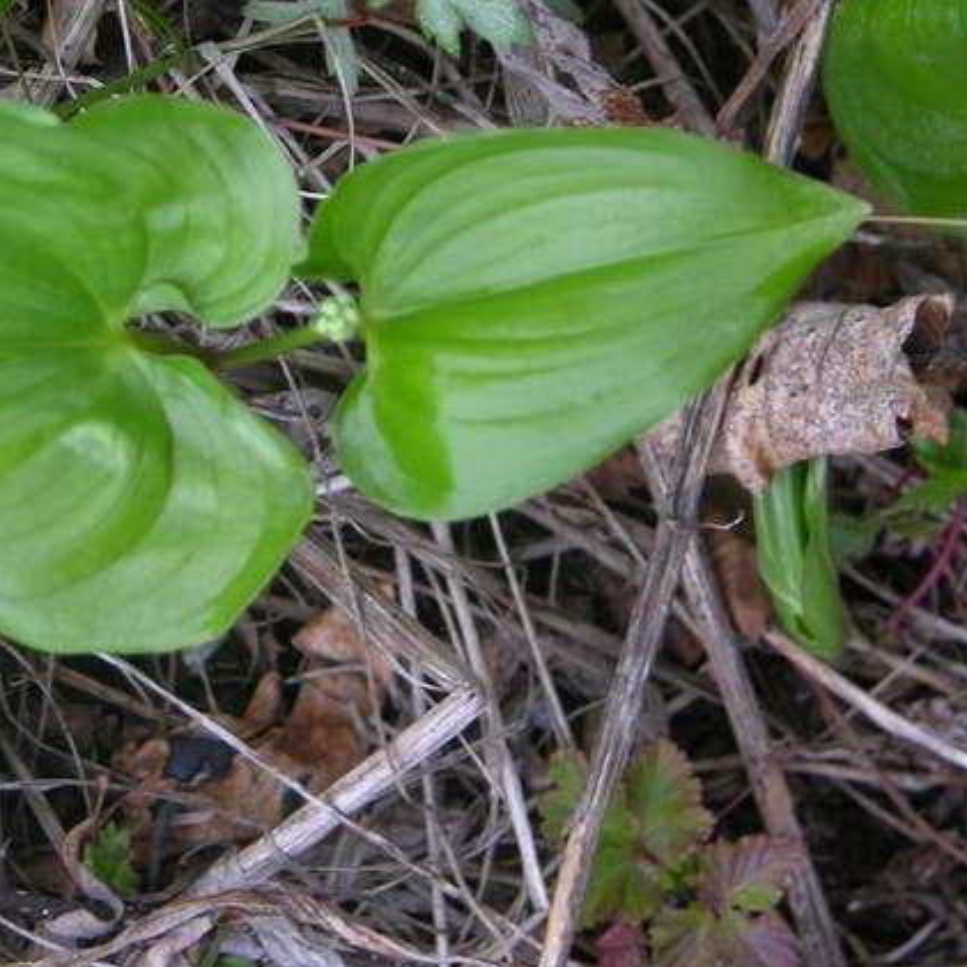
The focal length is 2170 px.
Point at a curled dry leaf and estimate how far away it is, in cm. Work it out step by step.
Location: (834, 387)
Opposite edges: (722, 444), (952, 315)
Apparent span = sqrt((952 - 722)^2 + (444 - 315)^2) = 264 px
Real span: about 3.6 cm
Distance from the camera = focal length * real span / apparent span = 2170 * 3.6 / 264 = 29.6 cm
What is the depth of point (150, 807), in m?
0.331
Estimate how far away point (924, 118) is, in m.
0.305
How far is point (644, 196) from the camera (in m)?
0.237
